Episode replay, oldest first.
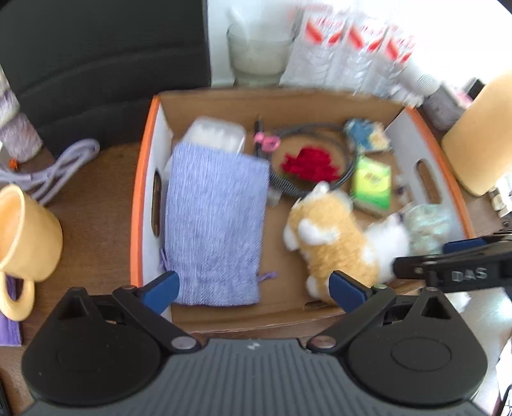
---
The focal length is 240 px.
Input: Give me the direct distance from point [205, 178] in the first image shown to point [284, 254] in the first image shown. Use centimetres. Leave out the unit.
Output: 10.7
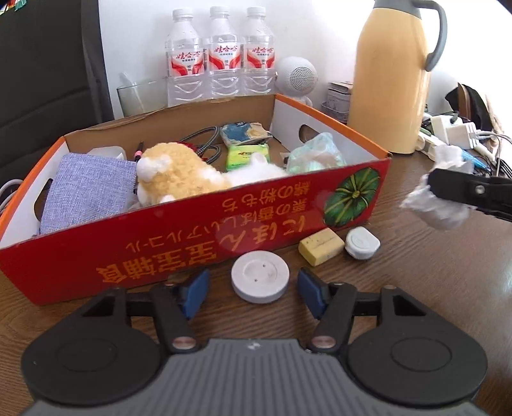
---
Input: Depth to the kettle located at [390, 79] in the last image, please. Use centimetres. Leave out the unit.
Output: 28.2
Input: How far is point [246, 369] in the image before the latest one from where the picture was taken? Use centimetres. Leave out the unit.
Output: 4.9
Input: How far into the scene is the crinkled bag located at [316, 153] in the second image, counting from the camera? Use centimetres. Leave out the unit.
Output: 19.5
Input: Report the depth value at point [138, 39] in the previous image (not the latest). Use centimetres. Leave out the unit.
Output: 15.9
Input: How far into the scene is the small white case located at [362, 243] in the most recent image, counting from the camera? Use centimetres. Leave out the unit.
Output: 17.8
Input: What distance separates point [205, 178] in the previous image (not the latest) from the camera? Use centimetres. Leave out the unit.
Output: 20.5
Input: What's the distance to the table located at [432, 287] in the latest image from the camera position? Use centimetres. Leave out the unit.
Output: 15.4
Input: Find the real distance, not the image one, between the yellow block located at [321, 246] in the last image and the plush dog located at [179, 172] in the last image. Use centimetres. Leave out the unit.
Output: 11.8
